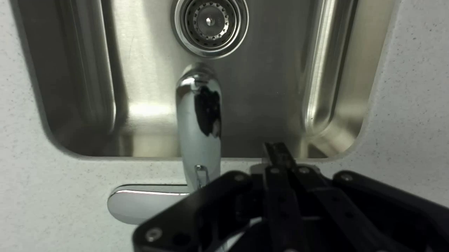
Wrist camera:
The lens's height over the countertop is 27.8 centimeters.
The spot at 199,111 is 14.6 centimeters above the countertop.
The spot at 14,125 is 0.0 centimeters above the countertop.
